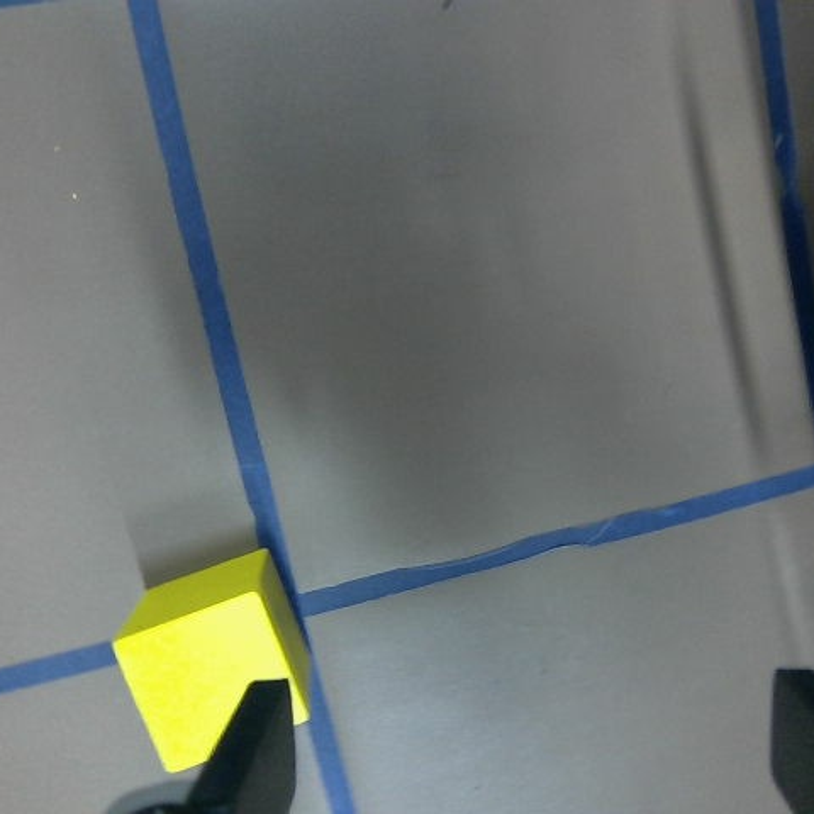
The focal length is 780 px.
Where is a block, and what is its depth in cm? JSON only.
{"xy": [211, 631], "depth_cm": 26.6}
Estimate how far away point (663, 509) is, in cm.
33.8
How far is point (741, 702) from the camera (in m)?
0.354
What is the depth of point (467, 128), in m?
0.304
